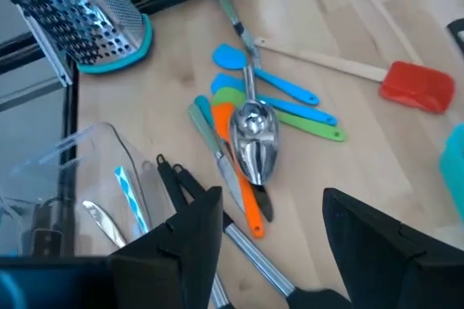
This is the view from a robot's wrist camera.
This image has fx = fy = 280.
1. How much approach distance remains between the fingertips and the silver spoon at x=255, y=141? In centimeters, please.
Something like 25.2 cm.
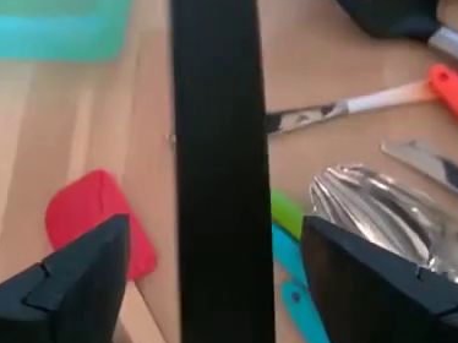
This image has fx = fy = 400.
2. How much approach distance remains between the fingertips and the black handle at x=276, y=123? In centimeters, please.
Something like 18.6 cm.
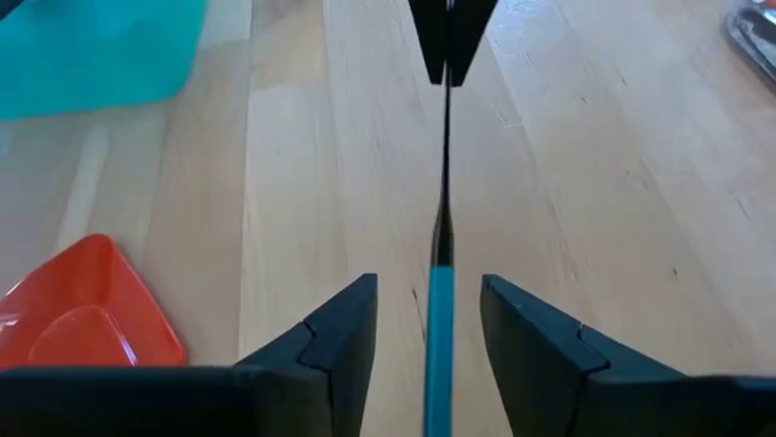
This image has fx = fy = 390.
3. How much approach distance remains between the fingertips and the red spatula at x=85, y=308? In centimeters, please.
Something like 4.2 cm.
